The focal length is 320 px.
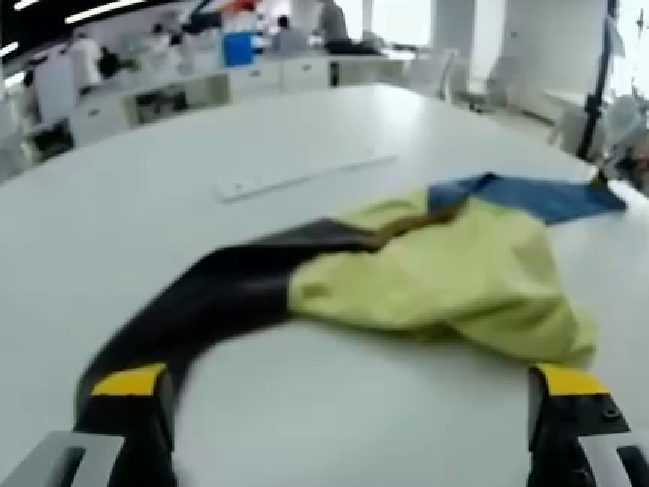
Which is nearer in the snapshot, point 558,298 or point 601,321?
point 558,298

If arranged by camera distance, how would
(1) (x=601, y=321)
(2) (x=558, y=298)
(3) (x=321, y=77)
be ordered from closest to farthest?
(2) (x=558, y=298) < (1) (x=601, y=321) < (3) (x=321, y=77)

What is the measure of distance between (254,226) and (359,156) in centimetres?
24.3

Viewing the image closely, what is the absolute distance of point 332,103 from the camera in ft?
2.749

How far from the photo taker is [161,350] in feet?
0.714

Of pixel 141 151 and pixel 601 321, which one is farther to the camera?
pixel 141 151

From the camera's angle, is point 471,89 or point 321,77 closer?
point 321,77

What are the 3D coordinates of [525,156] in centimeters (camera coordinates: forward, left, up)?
(54.7, -40.8, 17.7)

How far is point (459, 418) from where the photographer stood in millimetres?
178

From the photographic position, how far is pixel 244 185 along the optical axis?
1.458ft

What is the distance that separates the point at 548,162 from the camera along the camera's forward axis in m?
0.529

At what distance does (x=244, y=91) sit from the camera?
2.025m

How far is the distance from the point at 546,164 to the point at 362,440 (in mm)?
622

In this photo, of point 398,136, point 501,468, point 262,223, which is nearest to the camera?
point 501,468

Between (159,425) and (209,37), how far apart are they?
2.418 metres

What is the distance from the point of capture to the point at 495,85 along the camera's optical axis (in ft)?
9.542

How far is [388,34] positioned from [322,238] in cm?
609.9

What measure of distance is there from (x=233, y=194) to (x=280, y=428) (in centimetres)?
31.8

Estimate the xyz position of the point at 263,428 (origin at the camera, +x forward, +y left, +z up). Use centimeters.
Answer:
(18.1, 4.1, -11.9)

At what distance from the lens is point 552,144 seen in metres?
1.684

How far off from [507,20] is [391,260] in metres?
5.326

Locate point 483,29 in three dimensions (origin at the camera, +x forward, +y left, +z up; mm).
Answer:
(3209, -2071, 2868)

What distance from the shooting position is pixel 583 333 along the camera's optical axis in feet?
0.653
